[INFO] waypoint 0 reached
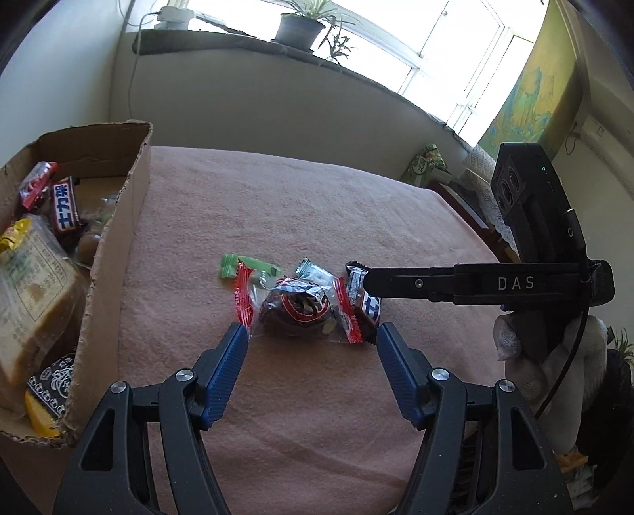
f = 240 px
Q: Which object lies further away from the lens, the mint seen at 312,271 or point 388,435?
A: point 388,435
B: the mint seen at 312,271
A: B
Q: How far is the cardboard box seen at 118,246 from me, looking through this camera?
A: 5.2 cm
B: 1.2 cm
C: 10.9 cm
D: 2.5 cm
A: C
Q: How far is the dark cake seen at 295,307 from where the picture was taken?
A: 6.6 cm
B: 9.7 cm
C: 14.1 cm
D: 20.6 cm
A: C
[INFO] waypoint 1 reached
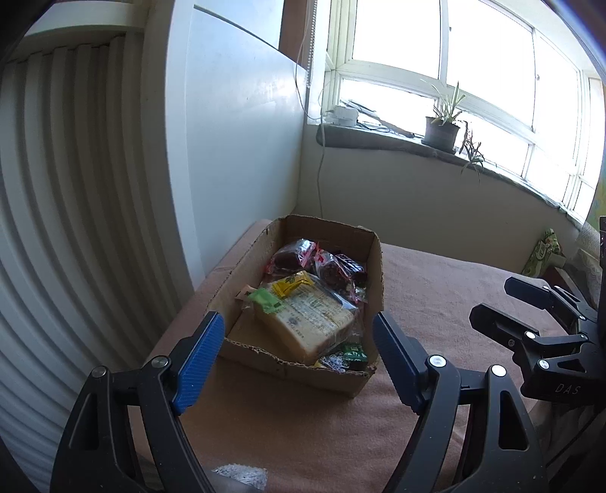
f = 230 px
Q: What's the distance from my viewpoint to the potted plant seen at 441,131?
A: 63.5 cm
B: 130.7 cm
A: A
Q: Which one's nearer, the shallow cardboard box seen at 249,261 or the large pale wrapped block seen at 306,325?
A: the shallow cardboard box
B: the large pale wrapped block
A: B
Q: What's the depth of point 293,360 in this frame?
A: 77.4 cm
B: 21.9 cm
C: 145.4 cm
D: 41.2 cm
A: B
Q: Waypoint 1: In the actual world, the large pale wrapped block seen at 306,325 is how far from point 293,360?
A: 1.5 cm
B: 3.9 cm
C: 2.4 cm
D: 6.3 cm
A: B
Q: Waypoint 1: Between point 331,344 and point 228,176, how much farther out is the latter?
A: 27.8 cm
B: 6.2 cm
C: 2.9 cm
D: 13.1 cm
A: D
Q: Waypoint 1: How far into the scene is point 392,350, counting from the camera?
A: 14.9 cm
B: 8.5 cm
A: B
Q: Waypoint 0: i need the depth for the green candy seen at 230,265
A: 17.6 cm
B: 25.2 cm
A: A
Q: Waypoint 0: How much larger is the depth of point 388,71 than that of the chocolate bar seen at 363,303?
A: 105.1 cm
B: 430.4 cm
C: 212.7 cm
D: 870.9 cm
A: A
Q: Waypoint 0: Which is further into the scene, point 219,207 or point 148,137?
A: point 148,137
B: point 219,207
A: B
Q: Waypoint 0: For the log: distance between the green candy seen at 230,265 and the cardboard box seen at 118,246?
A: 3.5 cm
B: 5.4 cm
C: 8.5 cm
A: C
